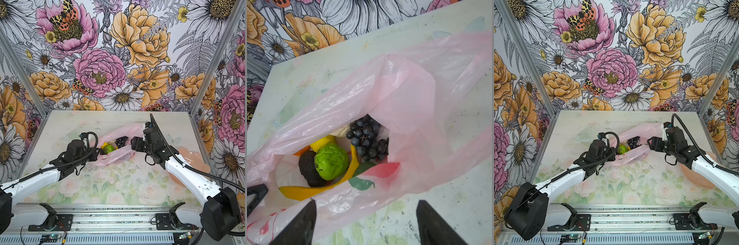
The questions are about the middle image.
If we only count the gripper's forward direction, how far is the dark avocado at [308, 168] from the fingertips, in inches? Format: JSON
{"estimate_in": 6.7}
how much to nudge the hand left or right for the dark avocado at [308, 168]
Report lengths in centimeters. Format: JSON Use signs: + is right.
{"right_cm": -13.1}
